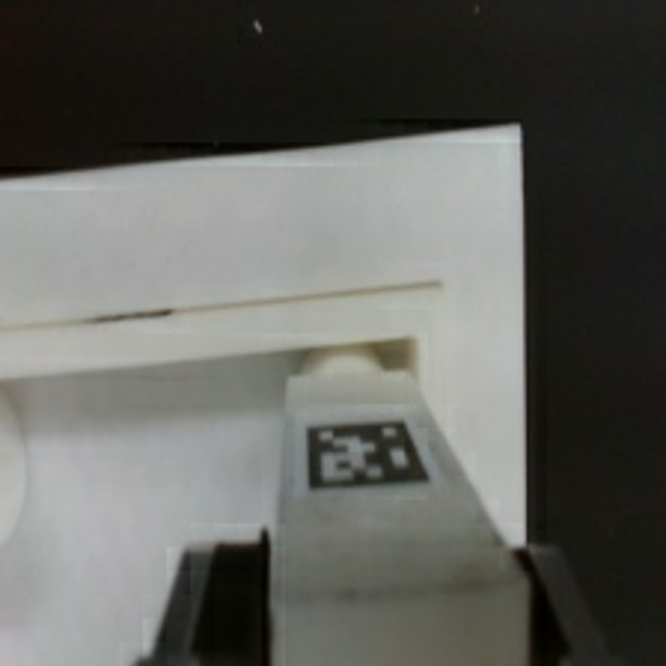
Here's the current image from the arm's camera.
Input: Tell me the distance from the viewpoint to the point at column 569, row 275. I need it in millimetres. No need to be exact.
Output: About 147 mm.
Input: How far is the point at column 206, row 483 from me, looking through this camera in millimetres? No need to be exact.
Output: About 148 mm.
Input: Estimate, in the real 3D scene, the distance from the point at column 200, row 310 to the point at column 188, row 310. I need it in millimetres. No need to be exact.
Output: About 3 mm.
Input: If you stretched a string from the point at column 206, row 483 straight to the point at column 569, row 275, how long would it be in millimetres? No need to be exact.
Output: About 119 mm.
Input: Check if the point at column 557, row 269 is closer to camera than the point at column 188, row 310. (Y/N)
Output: N.
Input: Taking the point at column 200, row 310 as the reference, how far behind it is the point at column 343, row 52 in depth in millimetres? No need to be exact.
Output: About 23 mm.
